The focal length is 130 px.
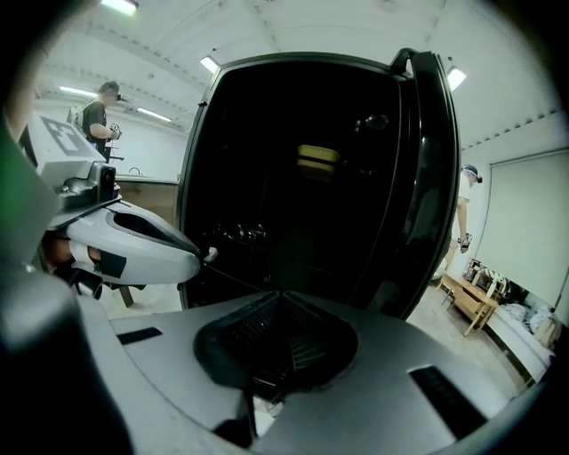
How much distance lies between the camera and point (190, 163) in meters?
0.211

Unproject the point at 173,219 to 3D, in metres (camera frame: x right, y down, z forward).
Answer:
(-0.724, -0.046, 0.740)

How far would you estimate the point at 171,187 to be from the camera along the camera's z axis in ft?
2.183

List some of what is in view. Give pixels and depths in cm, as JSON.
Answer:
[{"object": "tall black fridge", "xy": [312, 169], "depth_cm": 32.3}]

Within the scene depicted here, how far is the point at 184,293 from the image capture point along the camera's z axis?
0.880ft

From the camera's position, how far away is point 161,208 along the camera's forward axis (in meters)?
0.635

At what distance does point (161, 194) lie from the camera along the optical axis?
2.005 feet

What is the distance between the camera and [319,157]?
291 mm

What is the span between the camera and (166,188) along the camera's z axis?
0.638 m

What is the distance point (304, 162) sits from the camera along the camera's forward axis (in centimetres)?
30.5

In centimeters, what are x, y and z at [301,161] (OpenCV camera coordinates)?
(4.5, -15.8, 30.7)
